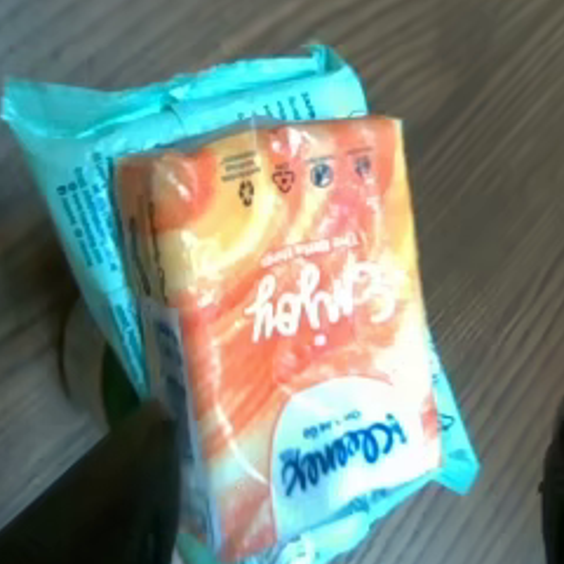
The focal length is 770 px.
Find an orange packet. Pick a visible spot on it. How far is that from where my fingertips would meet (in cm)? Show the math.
Where the fingertips would meet: at (342, 439), depth ≈ 9.5 cm
Orange packet: at (266, 212), depth ≈ 13.7 cm
Ahead = object depth - fingertip depth = 13.7 - 9.5 = 4.2 cm
Right of the fingertips ≈ -1.4 cm
Down from the fingertips ≈ -2.6 cm
Total distance = √(ahead² + right² + down²) = √(4.2² + (-1.4)² + (-2.6)²) = 5.1 cm
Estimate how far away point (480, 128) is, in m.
0.336
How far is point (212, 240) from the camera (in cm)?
13.1
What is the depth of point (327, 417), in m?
0.142
